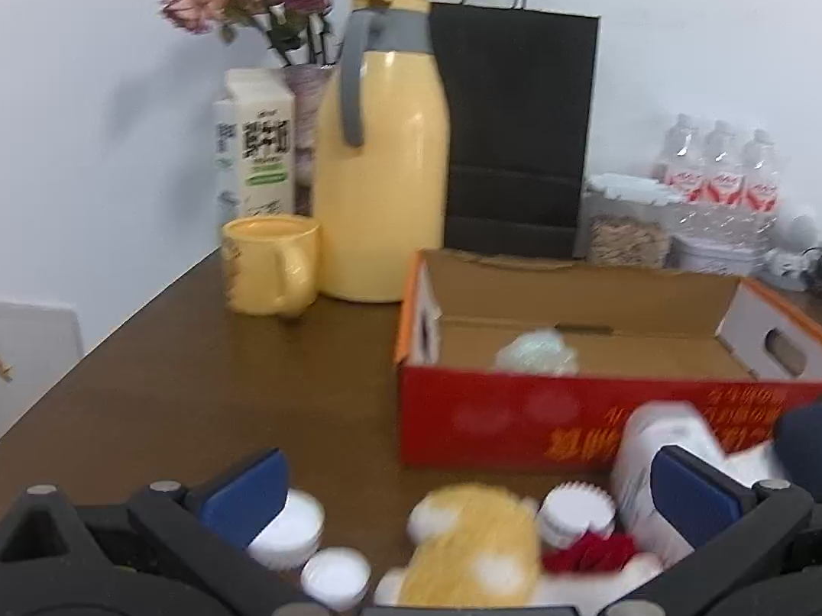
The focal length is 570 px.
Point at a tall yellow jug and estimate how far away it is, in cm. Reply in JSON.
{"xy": [383, 119], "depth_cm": 51.4}
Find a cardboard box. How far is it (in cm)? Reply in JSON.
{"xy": [718, 343], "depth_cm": 54.9}
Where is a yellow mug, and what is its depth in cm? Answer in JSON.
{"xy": [268, 253], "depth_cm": 50.0}
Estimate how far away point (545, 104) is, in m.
0.649
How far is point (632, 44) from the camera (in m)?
0.725
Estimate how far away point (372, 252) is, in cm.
55.8
